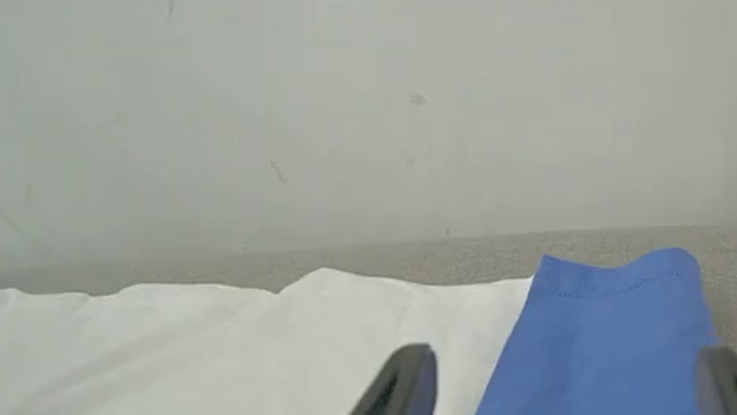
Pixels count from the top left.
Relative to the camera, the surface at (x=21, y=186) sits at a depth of 0.660 metres.
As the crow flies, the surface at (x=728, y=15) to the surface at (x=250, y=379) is 0.345 metres.
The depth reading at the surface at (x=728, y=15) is 0.398 metres.
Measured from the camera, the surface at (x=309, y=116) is 0.536 metres away.
